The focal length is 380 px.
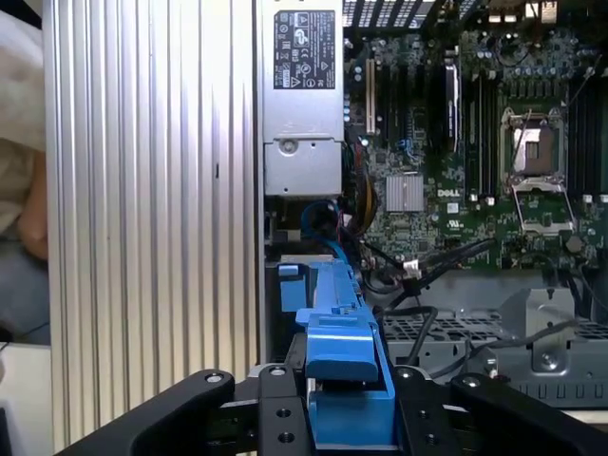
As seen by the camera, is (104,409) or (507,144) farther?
(104,409)

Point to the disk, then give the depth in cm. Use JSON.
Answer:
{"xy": [337, 351], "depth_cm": 10.7}

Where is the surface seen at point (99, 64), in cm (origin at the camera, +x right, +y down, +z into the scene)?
(-25.8, -21.1, 46.7)

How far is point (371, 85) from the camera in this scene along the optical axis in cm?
43.2

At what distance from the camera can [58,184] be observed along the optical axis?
18.68 inches

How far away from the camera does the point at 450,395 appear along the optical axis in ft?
0.368

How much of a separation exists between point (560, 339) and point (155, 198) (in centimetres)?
48.1

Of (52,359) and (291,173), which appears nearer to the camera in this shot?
(291,173)

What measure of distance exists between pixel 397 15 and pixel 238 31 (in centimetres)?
19.5

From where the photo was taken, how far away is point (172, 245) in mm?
474

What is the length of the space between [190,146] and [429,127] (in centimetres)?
29.4

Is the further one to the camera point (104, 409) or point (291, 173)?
point (104, 409)

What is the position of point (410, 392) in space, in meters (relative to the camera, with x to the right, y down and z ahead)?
(0.029, 0.045, 0.104)

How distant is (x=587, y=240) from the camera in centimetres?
44.6

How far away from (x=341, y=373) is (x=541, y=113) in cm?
46.6

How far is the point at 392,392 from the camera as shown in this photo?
10.4 centimetres

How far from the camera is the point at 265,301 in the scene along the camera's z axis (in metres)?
0.321

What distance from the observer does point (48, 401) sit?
60.2cm
